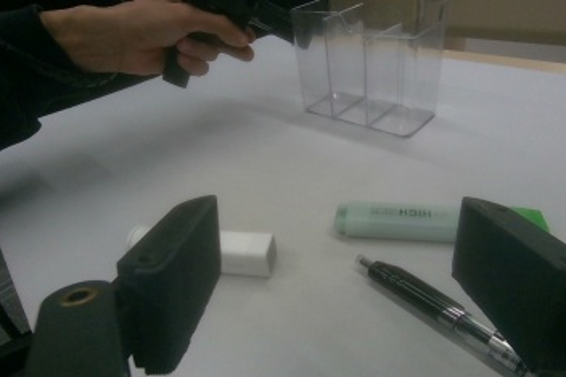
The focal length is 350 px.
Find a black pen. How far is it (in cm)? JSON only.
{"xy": [431, 303], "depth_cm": 17.3}
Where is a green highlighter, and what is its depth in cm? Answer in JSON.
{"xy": [399, 221], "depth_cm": 21.4}
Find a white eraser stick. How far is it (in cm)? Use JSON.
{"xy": [246, 252], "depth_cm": 20.0}
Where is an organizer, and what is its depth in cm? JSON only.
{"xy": [367, 73], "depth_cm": 29.9}
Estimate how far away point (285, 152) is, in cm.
32.1
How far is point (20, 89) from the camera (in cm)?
28.3
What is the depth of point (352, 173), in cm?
28.3
